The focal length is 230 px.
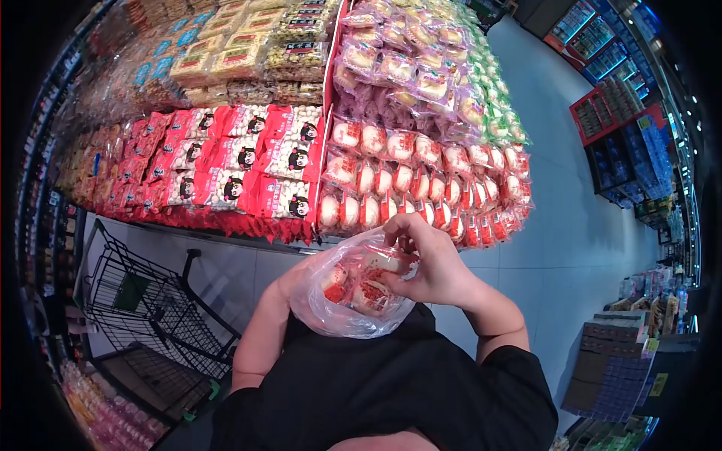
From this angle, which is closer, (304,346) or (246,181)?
(304,346)

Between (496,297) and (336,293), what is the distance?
256 millimetres

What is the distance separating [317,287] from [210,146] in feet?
1.086

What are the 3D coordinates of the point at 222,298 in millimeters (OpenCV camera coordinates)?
(-984, 509, 1284)

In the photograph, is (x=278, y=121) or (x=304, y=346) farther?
(x=278, y=121)

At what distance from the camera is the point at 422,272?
10.02 inches

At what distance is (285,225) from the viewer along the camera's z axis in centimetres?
43.5

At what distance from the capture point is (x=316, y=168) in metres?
0.388

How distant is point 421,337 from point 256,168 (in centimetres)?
38.1

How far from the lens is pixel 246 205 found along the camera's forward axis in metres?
0.349

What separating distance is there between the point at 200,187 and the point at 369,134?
35.4 cm

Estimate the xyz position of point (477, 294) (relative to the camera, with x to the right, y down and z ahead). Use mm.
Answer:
(145, 94, 270)

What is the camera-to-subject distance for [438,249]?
240 mm

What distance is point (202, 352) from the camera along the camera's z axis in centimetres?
81.5

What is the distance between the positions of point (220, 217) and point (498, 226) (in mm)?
634

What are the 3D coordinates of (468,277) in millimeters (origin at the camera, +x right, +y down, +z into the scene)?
(127, 68, 264)

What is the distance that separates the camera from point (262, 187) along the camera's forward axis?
0.387 m

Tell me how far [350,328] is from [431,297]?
102mm

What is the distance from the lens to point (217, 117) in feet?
1.155

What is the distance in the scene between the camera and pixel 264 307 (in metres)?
0.345
